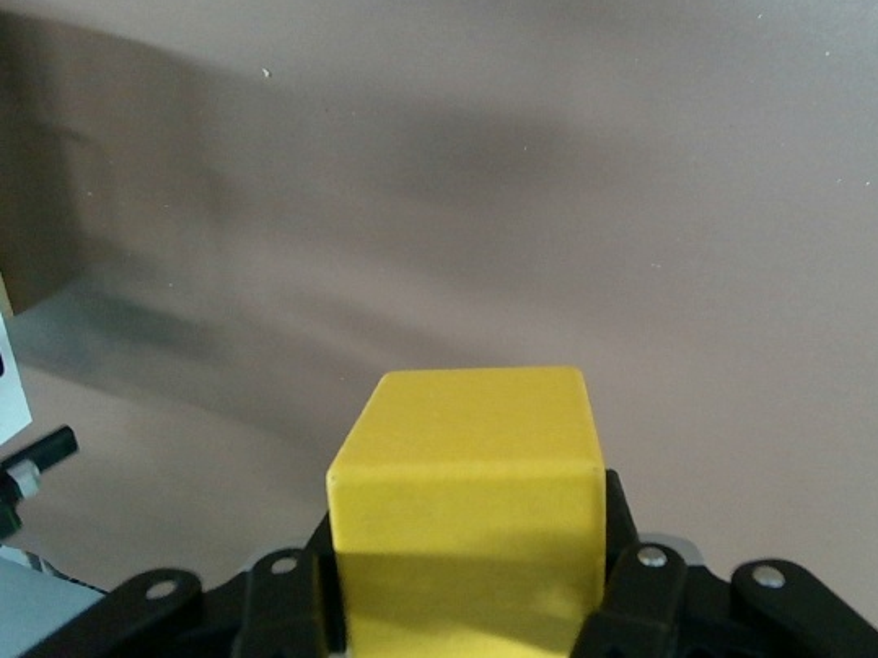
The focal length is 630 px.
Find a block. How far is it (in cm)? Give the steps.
Location: (465, 479)
Edges: (331, 513), (605, 513)
Apparent size = 605 - 331 = 274 px
Physical size: about 5.1 cm
Depth = focal length * physical size / apparent size = 630 * 5.1 / 274 = 11.7 cm
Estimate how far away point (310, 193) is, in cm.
48.5
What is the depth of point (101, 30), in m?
0.47
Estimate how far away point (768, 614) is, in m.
0.10
